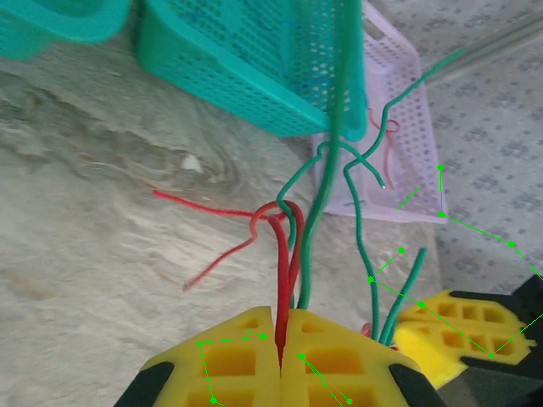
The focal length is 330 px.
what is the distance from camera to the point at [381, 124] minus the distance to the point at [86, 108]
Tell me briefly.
It's 13.9 inches farther away.
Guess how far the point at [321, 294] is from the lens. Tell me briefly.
16.7 inches, roughly.
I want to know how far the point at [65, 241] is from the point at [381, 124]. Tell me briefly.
roughly 21.6 inches
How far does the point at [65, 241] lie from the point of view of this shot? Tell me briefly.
9.6 inches or so.
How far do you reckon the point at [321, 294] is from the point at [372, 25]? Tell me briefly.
It comes to 17.4 inches.
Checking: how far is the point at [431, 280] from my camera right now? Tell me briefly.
Around 25.9 inches.
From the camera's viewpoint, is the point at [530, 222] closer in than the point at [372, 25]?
no
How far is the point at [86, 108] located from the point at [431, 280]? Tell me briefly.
25.5 inches or so.
